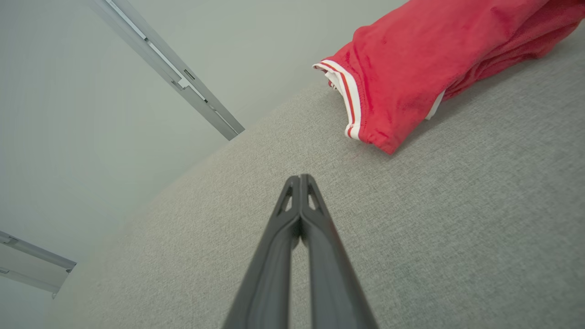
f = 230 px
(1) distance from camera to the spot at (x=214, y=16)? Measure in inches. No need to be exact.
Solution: 23 in
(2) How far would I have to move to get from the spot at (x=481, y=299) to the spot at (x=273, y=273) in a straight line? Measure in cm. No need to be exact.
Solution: 13 cm
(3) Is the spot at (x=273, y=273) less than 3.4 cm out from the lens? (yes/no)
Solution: No
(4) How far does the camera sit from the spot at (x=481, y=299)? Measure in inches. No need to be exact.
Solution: 5 in
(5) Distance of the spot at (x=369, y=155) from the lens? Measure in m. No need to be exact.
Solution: 0.22 m
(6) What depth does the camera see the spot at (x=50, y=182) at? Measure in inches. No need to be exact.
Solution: 30 in
